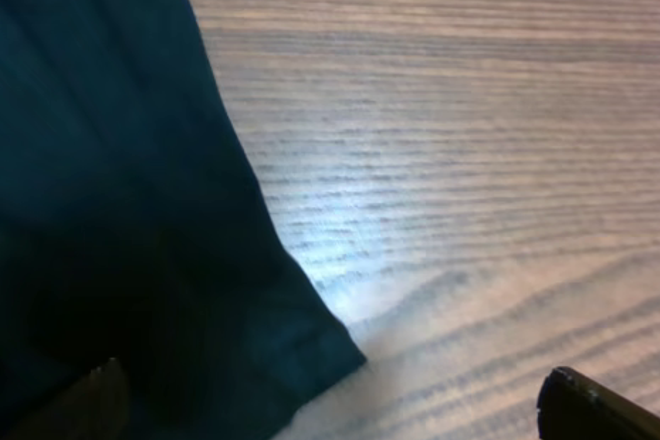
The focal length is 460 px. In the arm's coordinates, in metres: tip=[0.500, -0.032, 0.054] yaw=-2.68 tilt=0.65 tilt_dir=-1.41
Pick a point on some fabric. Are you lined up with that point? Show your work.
Fabric: pixel (81, 247)
Spot straight below the gripper: (296, 352)
Error right in the image ≈ -0.066 m
Error up in the image ≈ 0.032 m
Image right, in the arm's axes = (cos(yaw), sin(yaw)) = (cos(-2.68), sin(-2.68)) = (-0.895, -0.445)
Image up, in the arm's axes = (-sin(yaw), cos(yaw)) = (0.445, -0.895)
Move = error right × image right + error up × image up = -0.066 × (-0.895, -0.445) + 0.032 × (0.445, -0.895) = (0.073, 0.001) m
Target = tip + move = (0.500, -0.032) + (0.073, 0.001) = (0.573, -0.031) m
Length of the move = √(0.073² + 0.001²) = 0.073 m
Lined up (within 0.02 m)? 0.073 ≥ 0.02, so no
